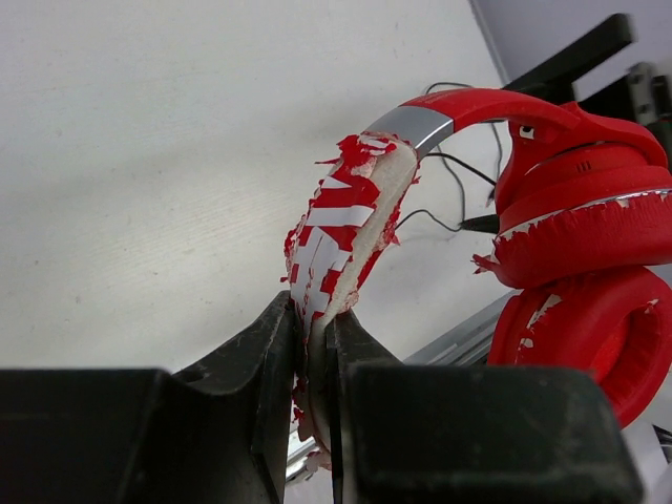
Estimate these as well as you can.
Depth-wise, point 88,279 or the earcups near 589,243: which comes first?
earcups near 589,243
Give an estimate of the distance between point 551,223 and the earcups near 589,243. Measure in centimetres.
1.5
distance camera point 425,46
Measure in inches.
23.0
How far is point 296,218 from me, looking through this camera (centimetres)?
45.7
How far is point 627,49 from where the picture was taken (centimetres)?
56.0
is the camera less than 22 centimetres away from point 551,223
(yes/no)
Yes
